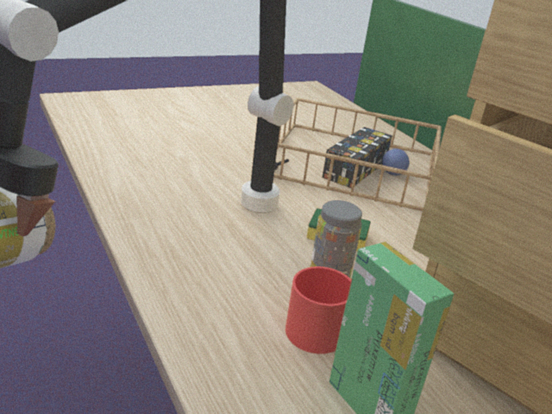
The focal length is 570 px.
Comparing how far the mug at pixel column 313, row 317 and the ball at pixel column 396, row 160 are from the camera, the nearer is the mug.
Comparing how far the box at pixel column 357, row 150 and the spot at pixel column 398, row 135 are from the camera, the nearer is the box at pixel column 357, row 150.
Comparing how far the spot at pixel column 285, row 243 and the spot at pixel column 431, row 78 are from the camera, the nearer is the spot at pixel column 285, row 243.
Comparing how far the spot at pixel column 429, row 365 and the spot at pixel column 76, row 201 are from the camera, the nearer is the spot at pixel column 429, row 365.
Comparing how far the spot at pixel column 135, row 335 and the spot at pixel column 31, row 397 are from the camera, the nearer is the spot at pixel column 31, row 397.
The distance separating the spot at pixel column 431, row 78 and the ball at pixel column 396, row 160 is roughly 0.5 meters.
